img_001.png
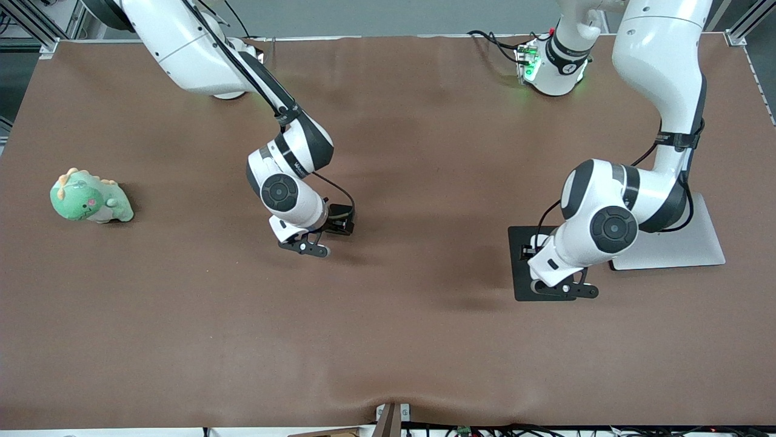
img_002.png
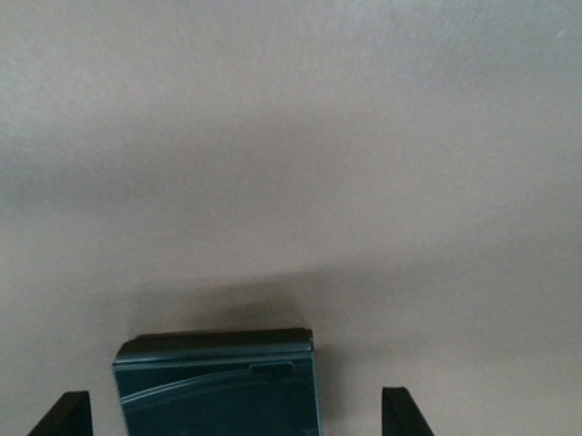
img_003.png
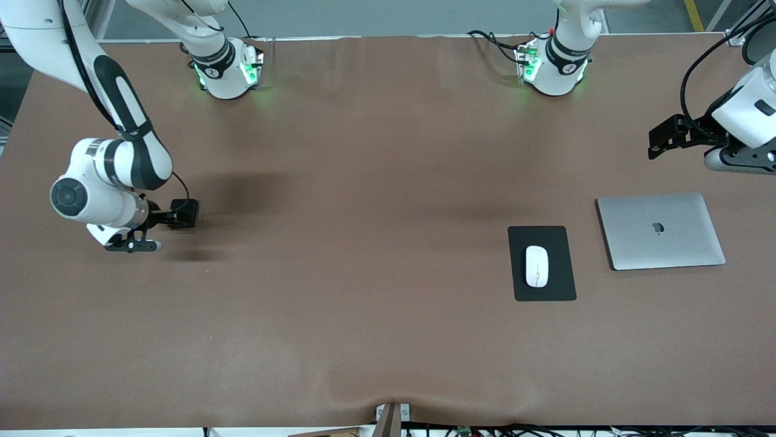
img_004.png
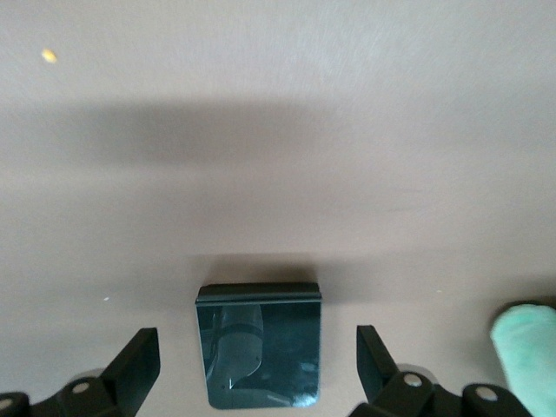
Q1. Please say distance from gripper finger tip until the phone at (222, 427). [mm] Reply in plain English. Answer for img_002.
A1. From the end effector fingertips to the phone at (222, 427) it is 17 mm.

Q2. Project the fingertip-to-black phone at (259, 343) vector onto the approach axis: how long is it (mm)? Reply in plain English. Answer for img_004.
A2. The forward offset of the black phone at (259, 343) from the gripper's fingertips along the tool axis is 25 mm.

